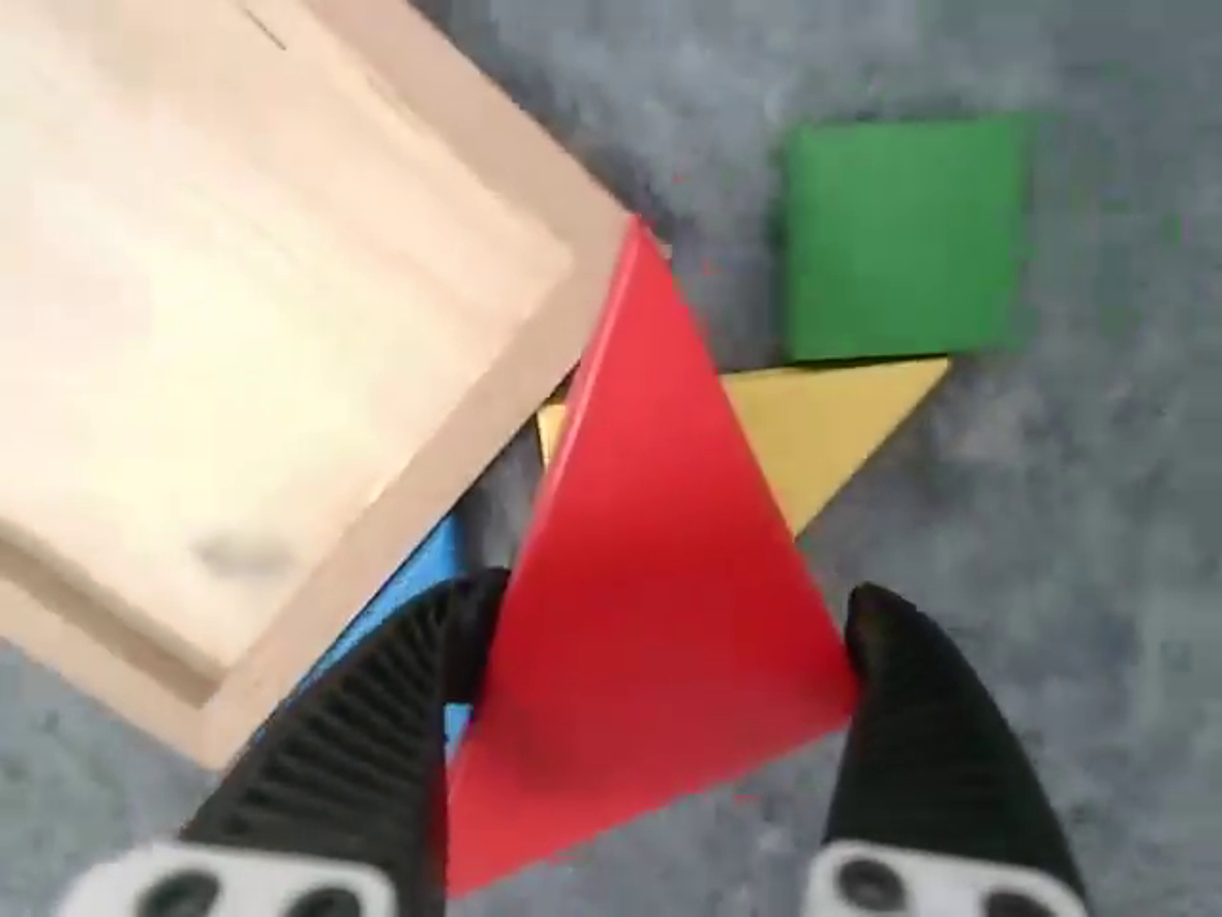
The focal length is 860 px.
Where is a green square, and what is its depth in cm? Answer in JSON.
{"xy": [902, 211], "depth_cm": 13.5}
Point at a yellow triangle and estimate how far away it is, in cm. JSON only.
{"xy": [812, 421], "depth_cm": 14.2}
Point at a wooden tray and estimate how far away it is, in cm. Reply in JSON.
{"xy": [302, 268], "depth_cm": 14.2}
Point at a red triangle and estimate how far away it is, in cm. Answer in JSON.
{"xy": [669, 654], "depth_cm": 11.5}
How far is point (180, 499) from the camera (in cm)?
15.2
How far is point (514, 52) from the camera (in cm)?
13.7
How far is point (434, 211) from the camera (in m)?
0.140
